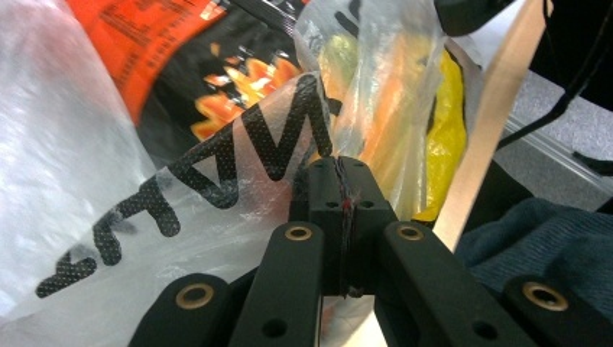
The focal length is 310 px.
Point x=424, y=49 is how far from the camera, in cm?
13.6 cm.
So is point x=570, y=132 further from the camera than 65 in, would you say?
No.
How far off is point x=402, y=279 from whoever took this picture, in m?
0.063 m.
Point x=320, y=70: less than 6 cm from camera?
No.
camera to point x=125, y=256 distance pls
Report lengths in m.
0.108 m.
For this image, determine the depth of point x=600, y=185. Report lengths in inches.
43.3 in.
